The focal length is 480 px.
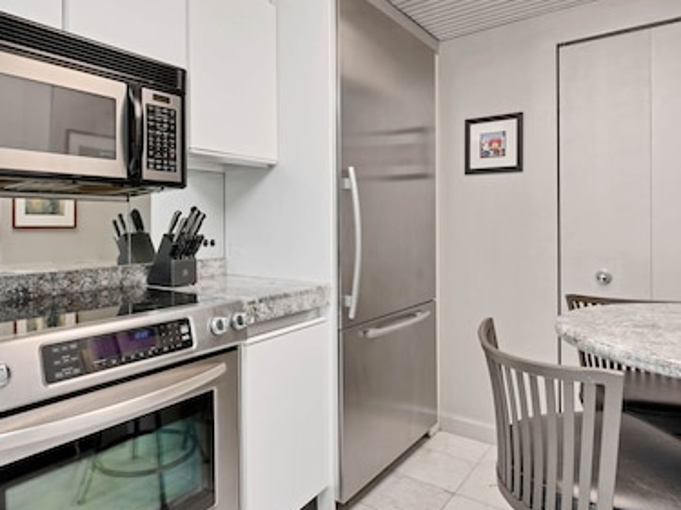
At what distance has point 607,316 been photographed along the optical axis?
135 cm

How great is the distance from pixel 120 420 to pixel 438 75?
8.57 ft

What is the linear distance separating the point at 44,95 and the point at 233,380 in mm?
1047

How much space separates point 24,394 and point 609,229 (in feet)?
8.42

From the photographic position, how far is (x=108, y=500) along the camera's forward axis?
4.13 feet

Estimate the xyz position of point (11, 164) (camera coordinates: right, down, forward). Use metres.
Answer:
(-0.91, -0.25, 1.27)

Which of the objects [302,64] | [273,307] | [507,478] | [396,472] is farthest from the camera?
[396,472]

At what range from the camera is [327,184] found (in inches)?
80.8

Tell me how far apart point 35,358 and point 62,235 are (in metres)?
0.84

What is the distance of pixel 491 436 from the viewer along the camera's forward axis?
2.87m

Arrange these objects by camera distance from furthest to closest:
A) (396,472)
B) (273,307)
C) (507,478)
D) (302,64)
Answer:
(396,472), (302,64), (273,307), (507,478)

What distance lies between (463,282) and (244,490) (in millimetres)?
1781

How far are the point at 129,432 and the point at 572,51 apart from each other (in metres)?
2.69

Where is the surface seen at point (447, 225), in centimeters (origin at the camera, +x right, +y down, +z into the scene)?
(65, -19, 298)

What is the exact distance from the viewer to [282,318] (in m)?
1.87

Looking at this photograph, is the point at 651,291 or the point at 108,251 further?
the point at 651,291

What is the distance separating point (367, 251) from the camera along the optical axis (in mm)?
2232

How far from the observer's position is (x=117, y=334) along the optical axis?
4.03 ft

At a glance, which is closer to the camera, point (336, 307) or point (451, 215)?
point (336, 307)

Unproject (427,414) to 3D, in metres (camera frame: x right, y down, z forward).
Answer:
(0.49, 0.90, 2.82)

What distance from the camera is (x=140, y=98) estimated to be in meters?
1.56

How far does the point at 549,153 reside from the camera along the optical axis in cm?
263

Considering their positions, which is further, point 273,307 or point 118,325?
point 273,307
